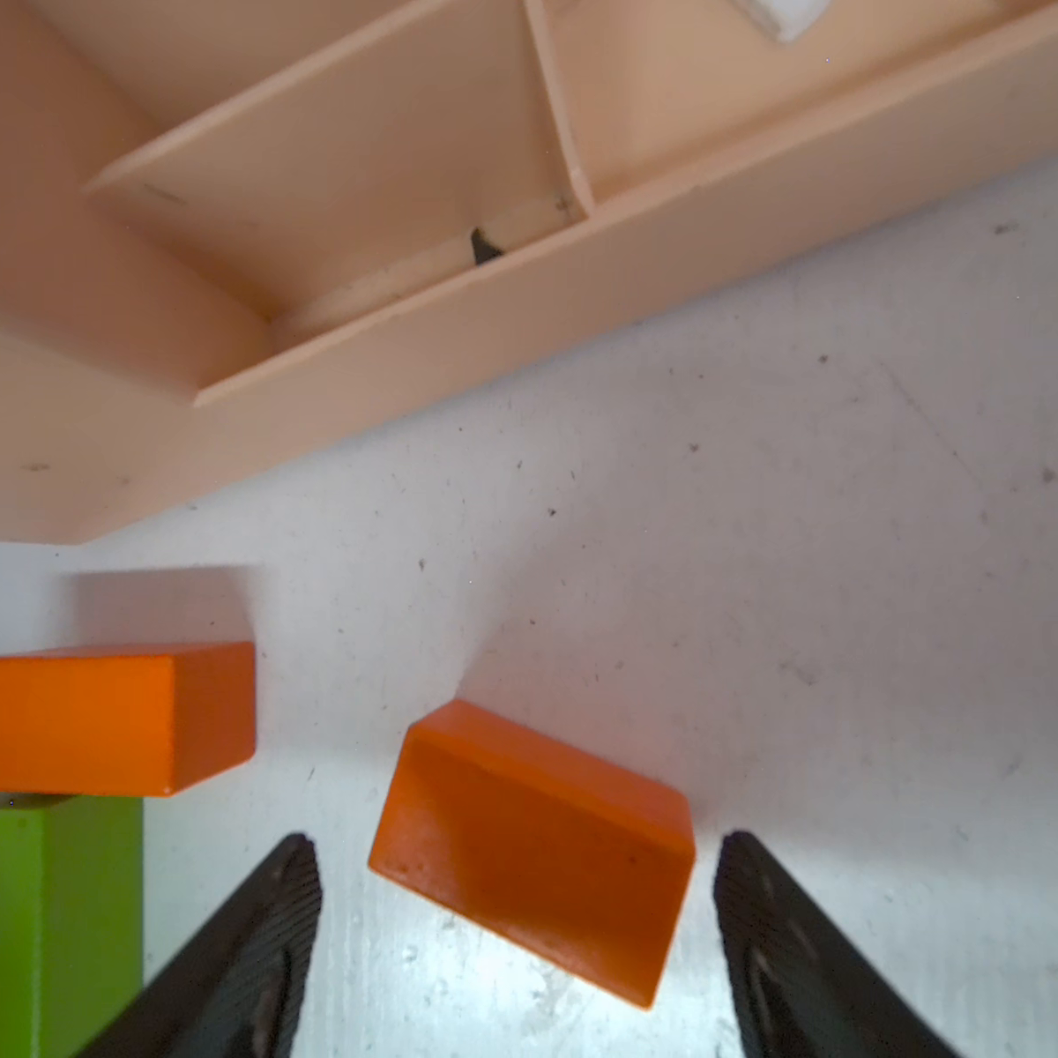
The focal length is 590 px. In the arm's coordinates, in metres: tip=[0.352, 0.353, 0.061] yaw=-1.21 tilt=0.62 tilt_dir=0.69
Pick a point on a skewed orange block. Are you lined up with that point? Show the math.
Skewed orange block: pixel (538, 839)
Spot straight below the gripper: (552, 819)
Gap right in the picture ≈ -0.003 m
Gap up in the picture ≈ -0.003 m
Picture right, in the arm's axes = (cos(yaw), sin(yaw)) = (cos(-1.21), sin(-1.21)) = (0.353, -0.936)
Picture up, in the arm's axes = (-sin(yaw), cos(yaw)) = (0.936, 0.353)
Move = gap right × picture right + gap up × picture up = -0.003 × (0.353, -0.936) + (-0.003) × (0.936, 0.353) = (-0.004, 0.002) m
New position = tip + move = (0.352, 0.353) + (-0.004, 0.002) = (0.348, 0.355) m
Distance to move = √((-0.004)² + 0.002²) = 0.004 m
Lined up (within 0.02 m)? 0.004 < 0.02, so yes
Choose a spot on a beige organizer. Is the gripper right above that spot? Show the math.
Beige organizer: pixel (91, 262)
Spot straight below the gripper: (552, 819)
Gap right in the picture ≈ -0.072 m
Gap up in the picture ≈ 0.092 m
Picture right, in the arm's axes = (cos(yaw), sin(yaw)) = (cos(-1.21), sin(-1.21)) = (0.353, -0.936)
Picture up, in the arm's axes = (-sin(yaw), cos(yaw)) = (0.936, 0.353)
Move = gap right × picture right + gap up × picture up = -0.072 × (0.353, -0.936) + 0.092 × (0.936, 0.353) = (0.061, 0.100) m
New position = tip + move = (0.352, 0.353) + (0.061, 0.100) = (0.413, 0.453) m
Distance to move = √(0.061² + 0.100²) = 0.117 m
Lined up (within 0.02 m)? 0.117 ≥ 0.02, so no
